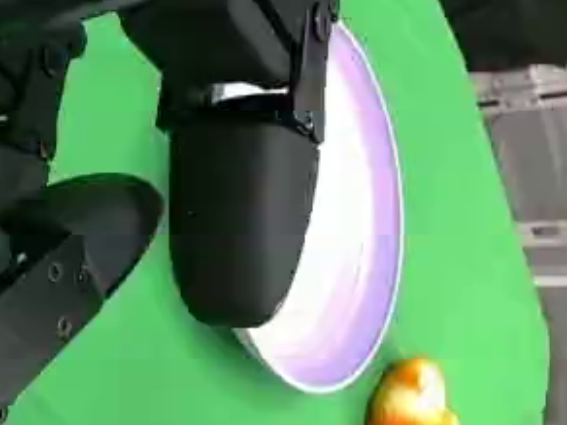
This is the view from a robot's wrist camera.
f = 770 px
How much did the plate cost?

I can't tell the plate's price from a photo.

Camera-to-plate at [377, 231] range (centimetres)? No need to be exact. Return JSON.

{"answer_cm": 47}

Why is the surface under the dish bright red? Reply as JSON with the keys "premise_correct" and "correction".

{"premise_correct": false, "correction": "The surface under the dish is green, not bright red."}

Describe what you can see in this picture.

My black gripper fingers are over a white and purple plate or shallow bowl on a green surface, with a shiny orange-and-yellow object near the bottom edge.

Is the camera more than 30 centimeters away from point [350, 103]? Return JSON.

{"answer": true}

